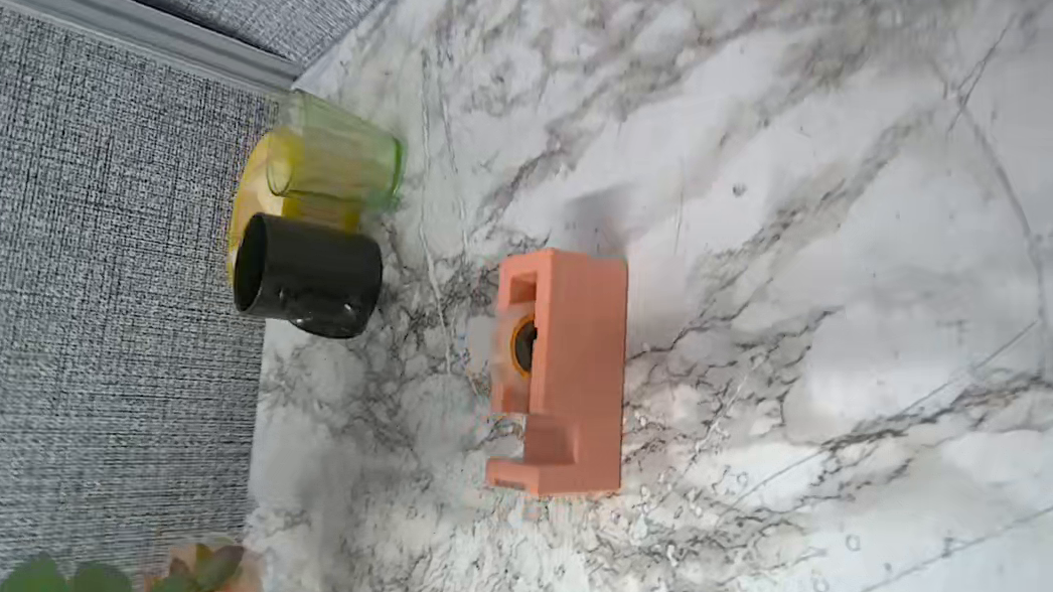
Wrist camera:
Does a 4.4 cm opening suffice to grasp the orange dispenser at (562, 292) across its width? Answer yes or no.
No
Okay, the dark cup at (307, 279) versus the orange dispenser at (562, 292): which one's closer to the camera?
The orange dispenser
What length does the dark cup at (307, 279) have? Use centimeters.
12.8 cm
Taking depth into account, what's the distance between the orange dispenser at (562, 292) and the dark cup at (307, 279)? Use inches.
11.9 in
